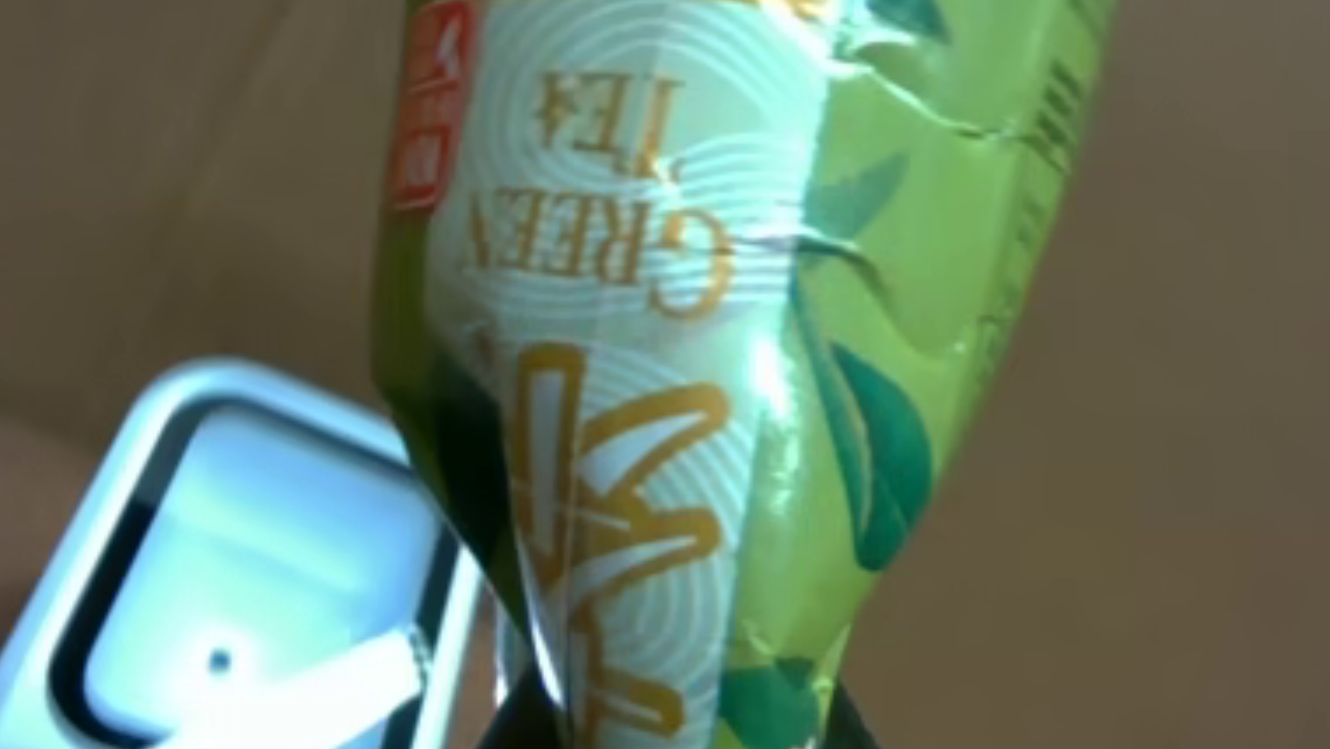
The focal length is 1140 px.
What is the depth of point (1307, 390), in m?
0.369
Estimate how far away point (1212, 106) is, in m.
0.319
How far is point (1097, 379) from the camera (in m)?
0.361
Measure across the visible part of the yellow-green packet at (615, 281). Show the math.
Real size ≈ 4.5 cm
Opposite edges: (381, 257), (1011, 323)
Size in the image = √((1011 − 381)² + (323 − 257)²) = 633 px
